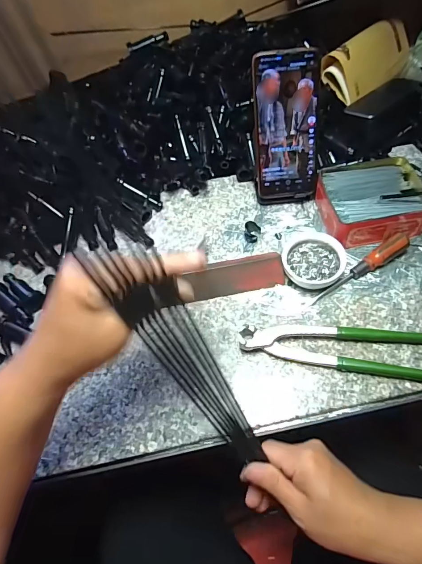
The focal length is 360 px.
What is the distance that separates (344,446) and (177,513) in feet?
1.679

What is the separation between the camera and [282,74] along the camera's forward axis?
397 millimetres

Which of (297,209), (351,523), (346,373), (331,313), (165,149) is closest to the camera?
(351,523)

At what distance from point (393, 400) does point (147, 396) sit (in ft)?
0.813

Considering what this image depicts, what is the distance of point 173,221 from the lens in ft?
1.652

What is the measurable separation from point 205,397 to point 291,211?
0.910ft

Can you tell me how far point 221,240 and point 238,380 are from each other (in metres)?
0.188

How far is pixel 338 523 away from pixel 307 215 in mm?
348

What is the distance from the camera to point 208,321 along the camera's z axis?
1.348 ft

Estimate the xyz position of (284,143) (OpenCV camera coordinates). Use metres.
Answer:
(0.093, -0.174, 0.439)

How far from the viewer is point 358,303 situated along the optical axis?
39.8 cm

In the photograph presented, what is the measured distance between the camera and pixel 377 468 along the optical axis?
0.807m

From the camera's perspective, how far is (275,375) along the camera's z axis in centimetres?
36.9

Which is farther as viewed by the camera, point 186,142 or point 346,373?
point 186,142

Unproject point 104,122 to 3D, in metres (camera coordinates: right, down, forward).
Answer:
(-0.144, -0.218, 0.501)

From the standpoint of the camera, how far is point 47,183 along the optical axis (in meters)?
0.501

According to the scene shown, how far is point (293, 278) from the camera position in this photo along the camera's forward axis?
41.2 centimetres

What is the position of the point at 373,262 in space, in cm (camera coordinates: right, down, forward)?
(19.3, -2.3, 40.5)

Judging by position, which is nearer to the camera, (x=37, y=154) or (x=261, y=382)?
(x=261, y=382)

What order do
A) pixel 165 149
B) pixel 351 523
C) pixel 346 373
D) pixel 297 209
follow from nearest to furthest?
pixel 351 523 → pixel 346 373 → pixel 297 209 → pixel 165 149

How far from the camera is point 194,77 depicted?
524 millimetres

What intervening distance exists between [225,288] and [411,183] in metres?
0.285

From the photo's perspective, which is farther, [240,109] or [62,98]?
[62,98]
